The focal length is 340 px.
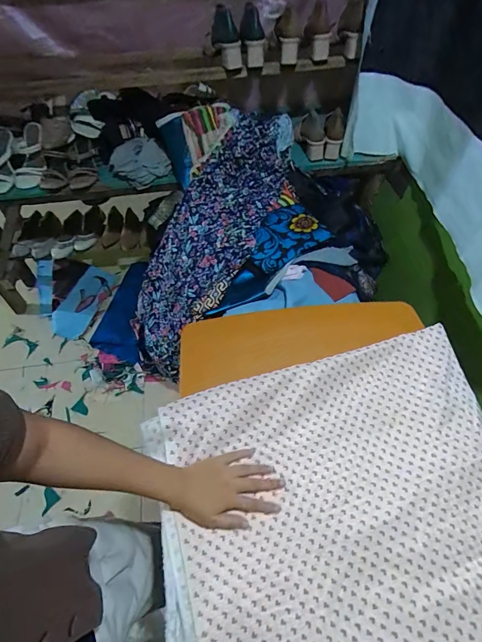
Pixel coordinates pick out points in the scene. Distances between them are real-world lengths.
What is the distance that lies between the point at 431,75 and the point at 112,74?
0.926 m

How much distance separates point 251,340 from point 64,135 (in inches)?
38.34

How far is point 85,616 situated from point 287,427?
335mm

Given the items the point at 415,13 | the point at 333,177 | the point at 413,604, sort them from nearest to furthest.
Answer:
the point at 413,604
the point at 415,13
the point at 333,177

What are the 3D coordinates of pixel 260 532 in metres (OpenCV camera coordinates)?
(0.026, 0.291, 0.472)

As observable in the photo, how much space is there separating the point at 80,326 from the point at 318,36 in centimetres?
130.4

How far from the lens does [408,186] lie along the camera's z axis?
1118 millimetres

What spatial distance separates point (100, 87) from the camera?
1.095 m

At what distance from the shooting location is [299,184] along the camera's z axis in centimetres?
108.5

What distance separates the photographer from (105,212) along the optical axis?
1.488 m

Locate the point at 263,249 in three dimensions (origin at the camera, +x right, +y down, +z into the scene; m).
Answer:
(0.060, -0.189, 0.913)

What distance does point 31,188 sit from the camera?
1.093m

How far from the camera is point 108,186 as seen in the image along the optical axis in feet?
3.612

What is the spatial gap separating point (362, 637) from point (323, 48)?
48.55 inches

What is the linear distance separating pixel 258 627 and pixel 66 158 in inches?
49.39

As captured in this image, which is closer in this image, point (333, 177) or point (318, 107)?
point (333, 177)

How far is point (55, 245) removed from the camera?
4.549 feet

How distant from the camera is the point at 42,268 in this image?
161.2 centimetres

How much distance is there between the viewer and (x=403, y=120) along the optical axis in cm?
99.4

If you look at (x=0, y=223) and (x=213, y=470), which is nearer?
(x=213, y=470)

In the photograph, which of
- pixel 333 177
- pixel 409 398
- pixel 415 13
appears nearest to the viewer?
pixel 409 398

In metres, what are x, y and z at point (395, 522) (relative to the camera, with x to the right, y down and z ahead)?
(0.214, 0.279, 0.475)

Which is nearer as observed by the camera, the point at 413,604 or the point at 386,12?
the point at 413,604
